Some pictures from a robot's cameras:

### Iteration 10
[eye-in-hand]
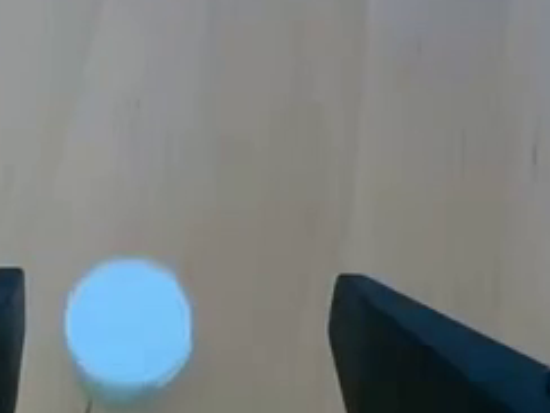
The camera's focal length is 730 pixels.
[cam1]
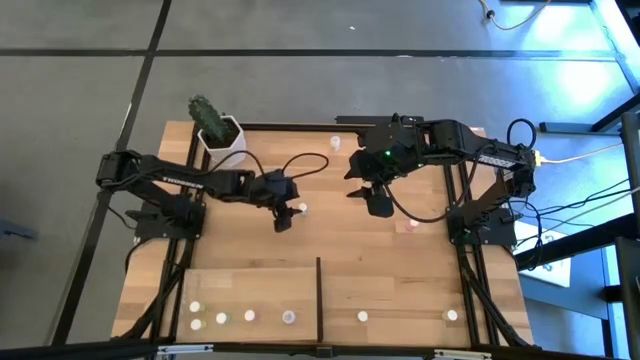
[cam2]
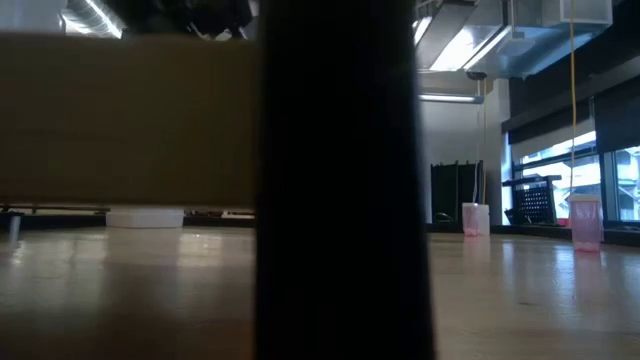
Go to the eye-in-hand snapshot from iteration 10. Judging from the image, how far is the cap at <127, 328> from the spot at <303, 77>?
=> About 13 cm.

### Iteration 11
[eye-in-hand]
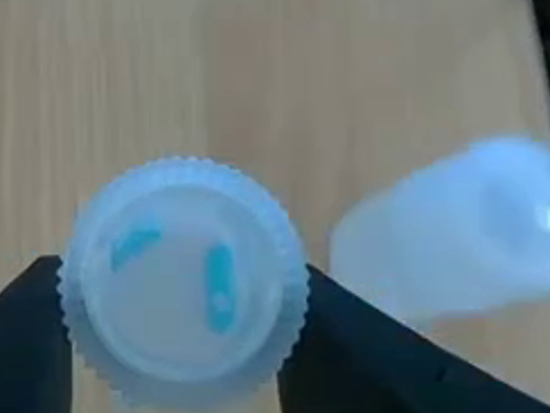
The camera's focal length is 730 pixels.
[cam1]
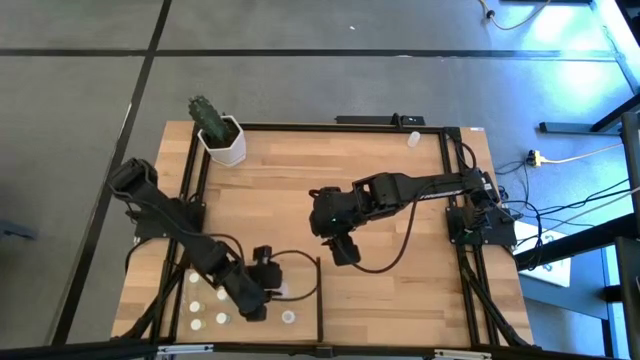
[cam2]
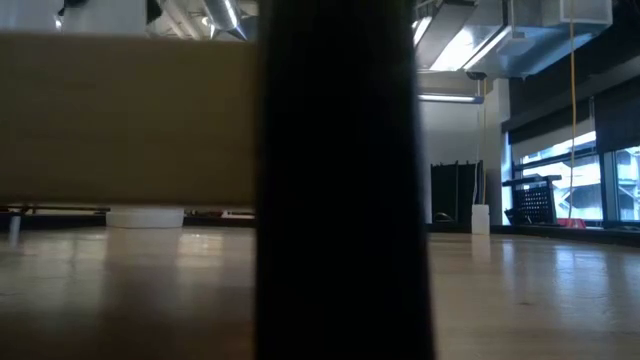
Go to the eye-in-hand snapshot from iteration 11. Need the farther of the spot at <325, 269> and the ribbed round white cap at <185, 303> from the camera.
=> The spot at <325, 269>.
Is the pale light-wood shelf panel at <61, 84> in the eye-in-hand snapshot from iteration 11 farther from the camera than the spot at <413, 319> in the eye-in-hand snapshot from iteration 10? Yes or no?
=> Yes.
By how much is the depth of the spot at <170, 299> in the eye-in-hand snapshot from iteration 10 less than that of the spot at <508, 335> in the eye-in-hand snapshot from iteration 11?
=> 6 cm.
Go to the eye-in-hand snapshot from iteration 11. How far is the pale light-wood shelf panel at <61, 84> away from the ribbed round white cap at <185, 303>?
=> About 12 cm.
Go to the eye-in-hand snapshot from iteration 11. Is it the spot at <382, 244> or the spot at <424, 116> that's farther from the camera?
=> The spot at <424, 116>.
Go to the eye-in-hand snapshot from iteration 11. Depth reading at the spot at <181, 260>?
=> About 10 cm.
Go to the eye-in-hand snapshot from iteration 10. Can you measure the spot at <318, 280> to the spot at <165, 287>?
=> About 8 cm.
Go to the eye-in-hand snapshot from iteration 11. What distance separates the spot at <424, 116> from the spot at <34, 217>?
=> About 12 cm.
